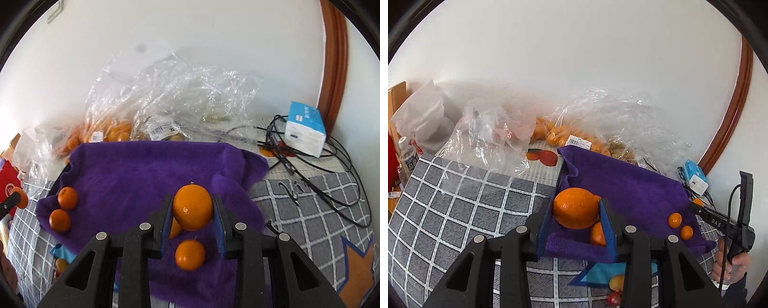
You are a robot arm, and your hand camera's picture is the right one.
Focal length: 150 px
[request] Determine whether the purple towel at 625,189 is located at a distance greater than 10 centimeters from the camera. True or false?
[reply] True
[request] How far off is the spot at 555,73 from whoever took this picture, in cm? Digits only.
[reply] 33.0
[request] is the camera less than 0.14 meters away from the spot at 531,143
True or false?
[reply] False
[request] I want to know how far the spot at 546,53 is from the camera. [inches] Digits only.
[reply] 11.6
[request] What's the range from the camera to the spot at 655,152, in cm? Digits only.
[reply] 40.1
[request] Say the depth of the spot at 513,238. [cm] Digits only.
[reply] 6.7
